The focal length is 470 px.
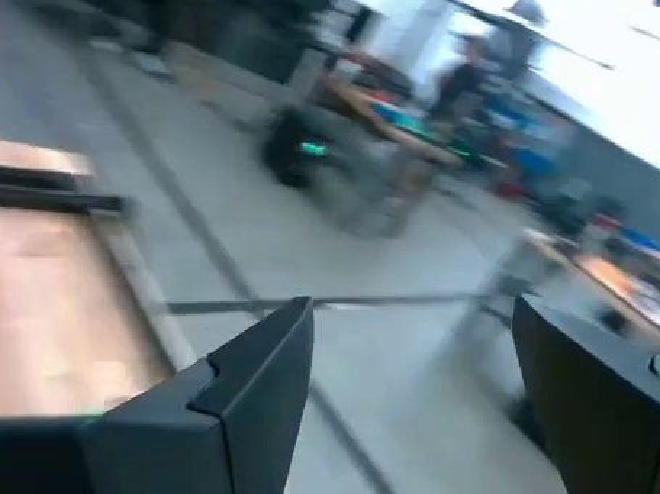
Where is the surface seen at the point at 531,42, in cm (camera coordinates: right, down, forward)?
(195.4, -198.4, 432.6)

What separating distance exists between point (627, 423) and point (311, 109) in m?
3.979

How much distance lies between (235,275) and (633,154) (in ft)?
12.511

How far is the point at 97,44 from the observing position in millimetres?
4184

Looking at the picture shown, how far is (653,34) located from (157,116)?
425.9 cm

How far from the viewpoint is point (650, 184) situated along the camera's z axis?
3.938m

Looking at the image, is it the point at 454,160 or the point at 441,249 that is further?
the point at 441,249

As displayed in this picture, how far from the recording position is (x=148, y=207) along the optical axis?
254.1cm

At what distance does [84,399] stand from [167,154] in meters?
2.911

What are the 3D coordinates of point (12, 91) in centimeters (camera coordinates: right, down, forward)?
(-178.1, -87.9, 282.9)

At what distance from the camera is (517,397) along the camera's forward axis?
2671mm

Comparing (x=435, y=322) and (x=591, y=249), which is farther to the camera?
(x=435, y=322)

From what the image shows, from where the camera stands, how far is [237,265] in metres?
2.478

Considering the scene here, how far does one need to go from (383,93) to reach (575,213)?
87.12 inches

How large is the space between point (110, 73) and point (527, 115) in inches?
148.05

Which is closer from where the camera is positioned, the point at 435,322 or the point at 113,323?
the point at 113,323

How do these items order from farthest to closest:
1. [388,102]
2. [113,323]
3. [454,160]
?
[388,102] → [454,160] → [113,323]

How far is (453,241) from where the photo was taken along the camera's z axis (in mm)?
4663

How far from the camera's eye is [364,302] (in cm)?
280.6

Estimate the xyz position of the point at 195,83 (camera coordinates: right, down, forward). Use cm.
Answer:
(-129.1, -159.5, 469.8)

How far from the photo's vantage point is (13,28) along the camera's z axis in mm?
3618

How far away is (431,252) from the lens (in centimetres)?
407.0

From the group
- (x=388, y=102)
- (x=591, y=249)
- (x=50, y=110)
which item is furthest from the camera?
(x=388, y=102)
